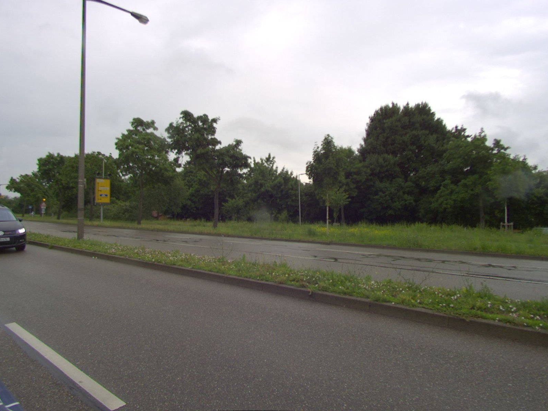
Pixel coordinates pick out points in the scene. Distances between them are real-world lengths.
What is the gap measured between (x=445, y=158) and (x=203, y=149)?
931 inches

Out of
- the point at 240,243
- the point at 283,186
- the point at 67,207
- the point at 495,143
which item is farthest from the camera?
the point at 67,207

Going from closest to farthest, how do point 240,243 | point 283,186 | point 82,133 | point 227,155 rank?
1. point 82,133
2. point 240,243
3. point 227,155
4. point 283,186

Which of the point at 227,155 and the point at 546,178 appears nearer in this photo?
the point at 227,155

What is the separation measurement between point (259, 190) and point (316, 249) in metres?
32.6

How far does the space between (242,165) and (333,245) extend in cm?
1044

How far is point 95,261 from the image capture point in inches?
391

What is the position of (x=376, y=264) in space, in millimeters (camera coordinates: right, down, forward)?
(3019, 1693, 10328)

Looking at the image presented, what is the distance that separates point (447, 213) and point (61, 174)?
45.2 metres

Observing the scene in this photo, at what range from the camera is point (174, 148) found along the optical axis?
84.3 ft

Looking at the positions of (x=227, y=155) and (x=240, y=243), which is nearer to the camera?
(x=240, y=243)

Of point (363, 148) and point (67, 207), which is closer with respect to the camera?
point (363, 148)

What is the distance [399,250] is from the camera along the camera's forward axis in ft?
54.1

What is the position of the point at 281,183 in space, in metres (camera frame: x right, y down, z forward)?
(1.00, -2.90, 47.00)

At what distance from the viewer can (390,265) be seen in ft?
33.4

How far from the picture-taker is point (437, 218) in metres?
40.6

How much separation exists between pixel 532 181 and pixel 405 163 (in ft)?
37.9

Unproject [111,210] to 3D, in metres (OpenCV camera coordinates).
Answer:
(-26.30, 0.73, 53.77)

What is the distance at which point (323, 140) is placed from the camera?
20.8 metres

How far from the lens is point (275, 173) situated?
49087mm

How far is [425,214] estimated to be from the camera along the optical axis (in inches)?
1490

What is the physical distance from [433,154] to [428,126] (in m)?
3.57

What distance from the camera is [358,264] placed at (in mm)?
10161
